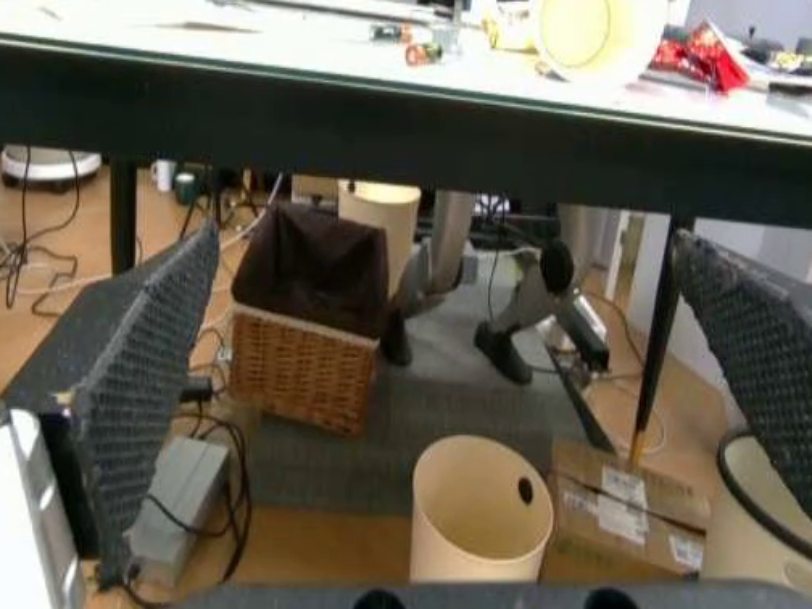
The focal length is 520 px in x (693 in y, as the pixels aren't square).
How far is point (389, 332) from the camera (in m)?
1.395
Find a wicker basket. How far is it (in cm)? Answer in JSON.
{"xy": [298, 369], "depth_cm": 108.7}
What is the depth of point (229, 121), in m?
0.280
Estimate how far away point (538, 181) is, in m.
0.303
